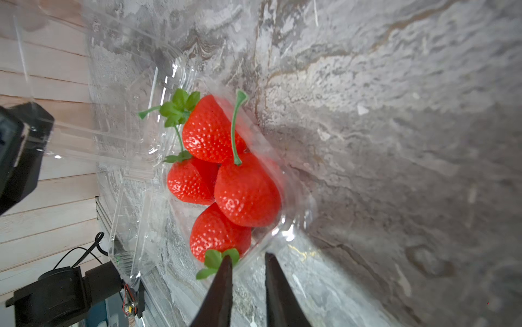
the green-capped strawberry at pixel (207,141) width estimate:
1.2 inches
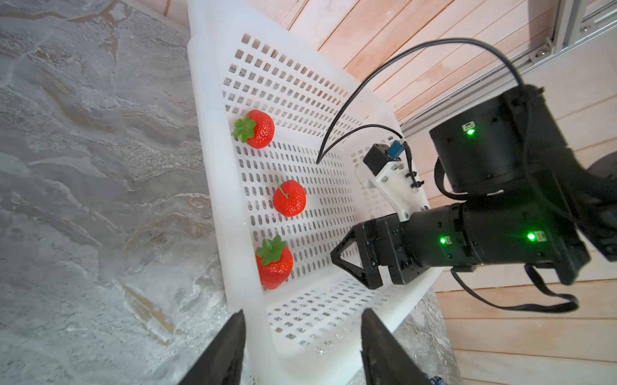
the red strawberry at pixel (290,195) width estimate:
1.4 inches
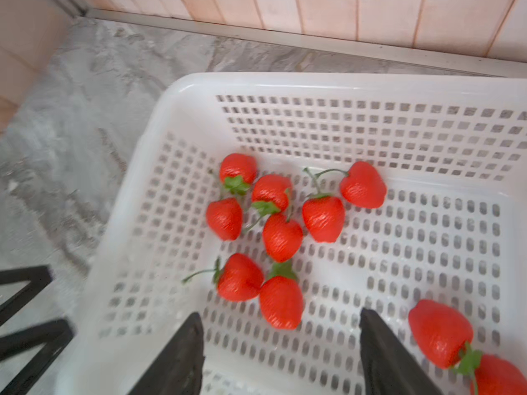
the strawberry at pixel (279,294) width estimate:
1.5 inches
